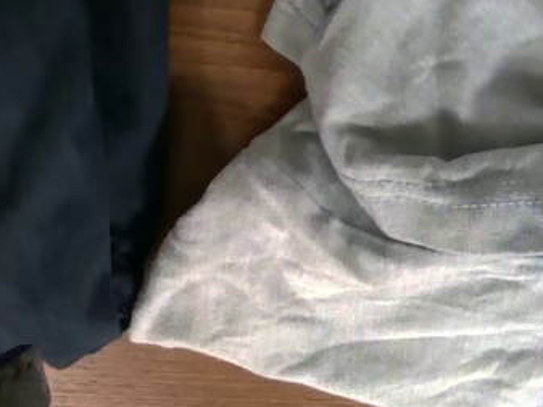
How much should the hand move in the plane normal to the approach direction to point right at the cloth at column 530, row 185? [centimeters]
6.7 cm right and 0.5 cm up, then it's aligned.

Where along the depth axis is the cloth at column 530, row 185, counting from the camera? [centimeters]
Its depth is about 15.2 cm.

